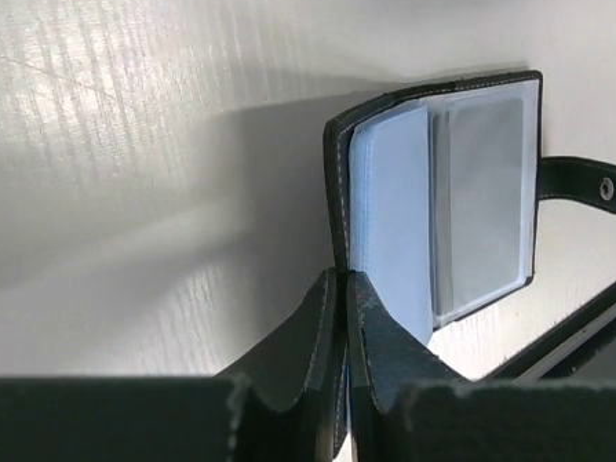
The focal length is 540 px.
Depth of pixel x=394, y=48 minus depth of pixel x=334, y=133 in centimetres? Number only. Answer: 3.7
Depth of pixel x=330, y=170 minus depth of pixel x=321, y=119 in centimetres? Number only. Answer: -2.5
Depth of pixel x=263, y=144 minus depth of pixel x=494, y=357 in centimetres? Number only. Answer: -9.7
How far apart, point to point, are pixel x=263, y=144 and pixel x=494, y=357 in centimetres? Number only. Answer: 16.9
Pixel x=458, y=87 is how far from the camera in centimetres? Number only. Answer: 19.0
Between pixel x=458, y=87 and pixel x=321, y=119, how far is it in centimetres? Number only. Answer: 5.3
